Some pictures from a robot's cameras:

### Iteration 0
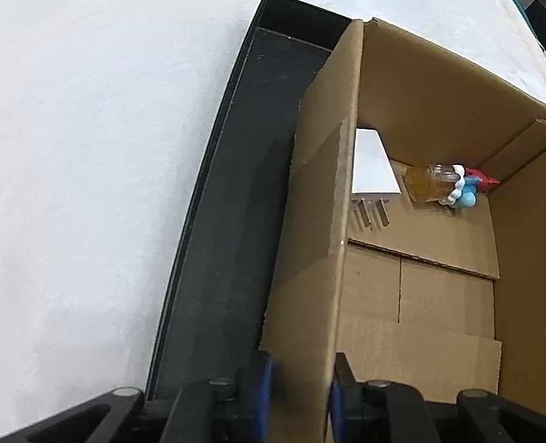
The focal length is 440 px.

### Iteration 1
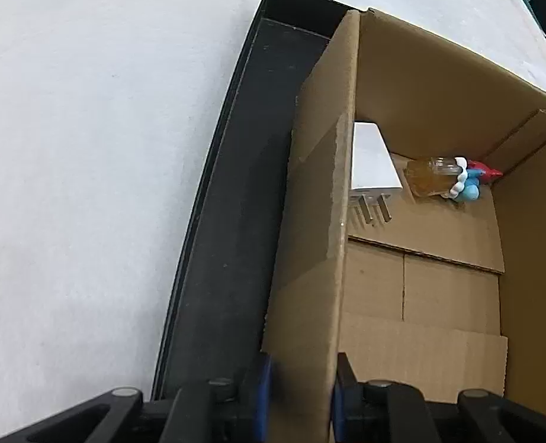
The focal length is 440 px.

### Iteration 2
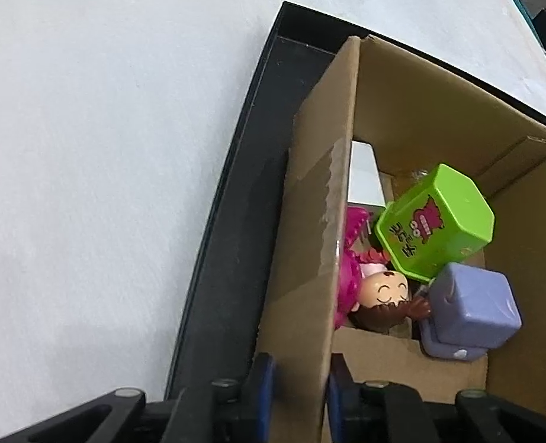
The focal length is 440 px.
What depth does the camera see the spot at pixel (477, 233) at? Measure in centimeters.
19.8
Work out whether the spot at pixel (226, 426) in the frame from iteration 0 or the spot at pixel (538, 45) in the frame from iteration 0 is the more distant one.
spot at pixel (538, 45) in the frame from iteration 0
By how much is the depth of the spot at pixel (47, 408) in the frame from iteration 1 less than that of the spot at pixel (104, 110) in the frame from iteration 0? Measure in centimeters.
6.6
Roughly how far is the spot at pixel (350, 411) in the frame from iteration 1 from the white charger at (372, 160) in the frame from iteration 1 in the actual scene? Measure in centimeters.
15.1
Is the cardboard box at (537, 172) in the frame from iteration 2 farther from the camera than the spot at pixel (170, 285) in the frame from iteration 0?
yes
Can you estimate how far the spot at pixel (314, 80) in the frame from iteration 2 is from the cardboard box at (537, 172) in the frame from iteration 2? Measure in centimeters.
16.3
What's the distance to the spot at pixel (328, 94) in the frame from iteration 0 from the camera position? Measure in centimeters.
19.0
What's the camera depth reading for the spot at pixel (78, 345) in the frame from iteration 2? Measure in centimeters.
19.3
